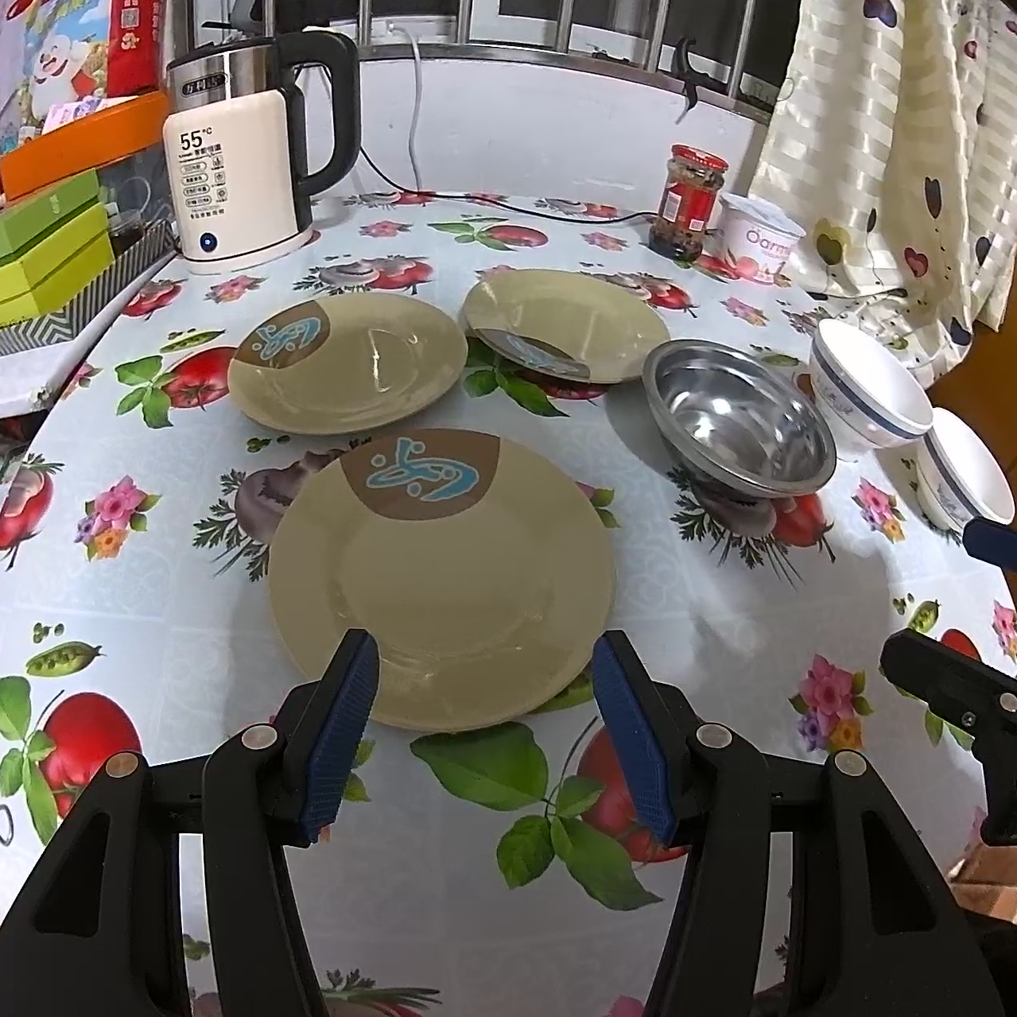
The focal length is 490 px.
Suppose the left side of the image were blacked out. Would the steel bowl at (743, 429) be hidden?
A. no
B. yes
A
If the photo were mistakenly rotated 180 degrees and then flipped top-to-bottom, which side of centre would the steel bowl at (743, 429) be on, left or right?
A. left
B. right
A
Suppose the kettle at (234, 132) moved straight down the image without any sideways drift. Would it end up in the right half of the frame?
A. yes
B. no
B
